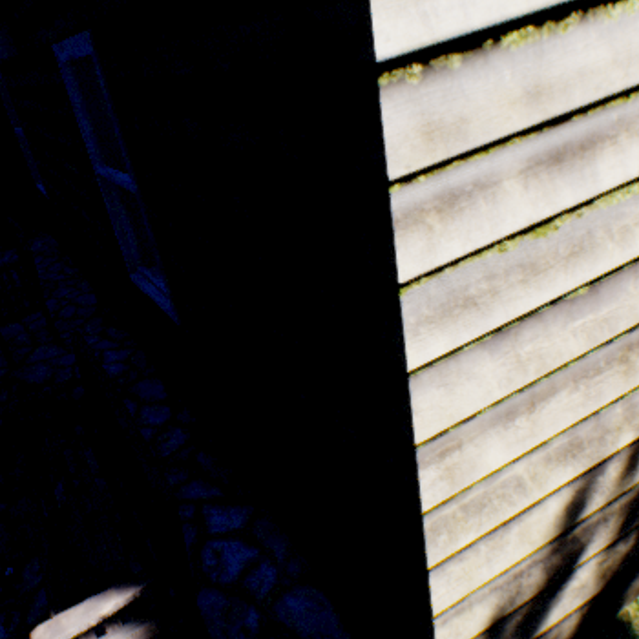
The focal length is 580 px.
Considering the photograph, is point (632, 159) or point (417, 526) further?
point (417, 526)

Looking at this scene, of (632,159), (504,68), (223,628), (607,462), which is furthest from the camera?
(223,628)

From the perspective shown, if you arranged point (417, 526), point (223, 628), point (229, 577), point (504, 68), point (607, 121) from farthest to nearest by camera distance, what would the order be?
point (229, 577) → point (223, 628) → point (417, 526) → point (607, 121) → point (504, 68)

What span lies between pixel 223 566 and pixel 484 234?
92.3 inches

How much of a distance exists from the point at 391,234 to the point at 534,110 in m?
0.42

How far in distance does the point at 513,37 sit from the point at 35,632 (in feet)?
7.62

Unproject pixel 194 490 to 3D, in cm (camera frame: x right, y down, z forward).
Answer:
(-79, 107, 353)

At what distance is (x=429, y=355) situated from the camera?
147cm

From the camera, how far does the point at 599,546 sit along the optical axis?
2.31m

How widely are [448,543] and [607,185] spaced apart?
107 cm

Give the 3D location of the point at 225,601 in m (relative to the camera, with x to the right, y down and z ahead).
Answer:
(-0.48, 1.40, 2.82)

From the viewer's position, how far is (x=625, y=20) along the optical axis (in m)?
1.44

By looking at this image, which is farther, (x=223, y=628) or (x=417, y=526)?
(x=223, y=628)

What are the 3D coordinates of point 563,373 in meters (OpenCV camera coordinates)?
(0.68, 0.16, 1.80)

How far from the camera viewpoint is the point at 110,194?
384 centimetres

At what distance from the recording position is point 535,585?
2.16 m

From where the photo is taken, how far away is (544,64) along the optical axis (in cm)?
136

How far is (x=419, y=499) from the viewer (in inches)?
65.3

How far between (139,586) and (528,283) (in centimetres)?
170

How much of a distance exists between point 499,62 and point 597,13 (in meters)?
0.28

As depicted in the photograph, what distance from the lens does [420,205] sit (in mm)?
1297

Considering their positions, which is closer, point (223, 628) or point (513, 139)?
point (513, 139)

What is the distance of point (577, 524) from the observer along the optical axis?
2.16m
